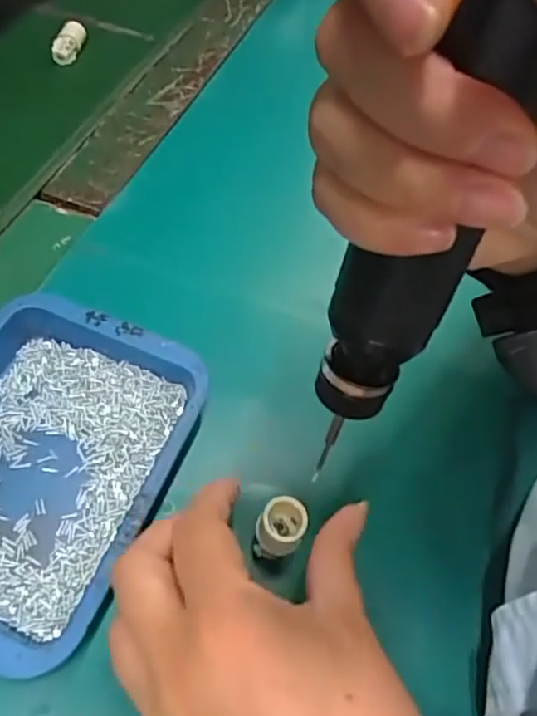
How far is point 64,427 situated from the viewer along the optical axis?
11.79 inches

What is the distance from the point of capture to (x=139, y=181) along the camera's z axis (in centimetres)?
40.5

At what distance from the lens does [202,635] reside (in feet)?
0.617

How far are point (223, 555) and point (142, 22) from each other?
0.770m

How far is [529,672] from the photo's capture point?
0.769 feet

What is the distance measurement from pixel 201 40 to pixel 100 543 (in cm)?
44.5

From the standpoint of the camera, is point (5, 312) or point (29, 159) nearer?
point (5, 312)

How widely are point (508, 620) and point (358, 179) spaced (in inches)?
7.52

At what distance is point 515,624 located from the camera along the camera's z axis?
242mm

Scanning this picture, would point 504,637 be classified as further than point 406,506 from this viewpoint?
No

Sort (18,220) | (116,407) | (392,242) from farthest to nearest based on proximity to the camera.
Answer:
(18,220) → (116,407) → (392,242)

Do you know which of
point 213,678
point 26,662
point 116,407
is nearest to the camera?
point 213,678

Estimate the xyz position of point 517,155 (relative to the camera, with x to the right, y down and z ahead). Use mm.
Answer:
(52, -42, 123)

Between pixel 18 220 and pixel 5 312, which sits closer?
pixel 5 312

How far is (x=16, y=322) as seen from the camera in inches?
12.28

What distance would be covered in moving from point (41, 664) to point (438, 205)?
0.218m

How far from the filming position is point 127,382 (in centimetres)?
31.2

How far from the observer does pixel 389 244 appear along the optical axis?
147 millimetres

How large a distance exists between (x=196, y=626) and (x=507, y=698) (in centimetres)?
13.0

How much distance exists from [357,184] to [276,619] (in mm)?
137

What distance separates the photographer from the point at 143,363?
31.3 centimetres

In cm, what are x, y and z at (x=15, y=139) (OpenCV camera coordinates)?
(-20.7, -17.9, 46.3)

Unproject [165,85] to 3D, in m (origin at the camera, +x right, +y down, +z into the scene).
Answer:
(-0.085, -0.227, 0.472)
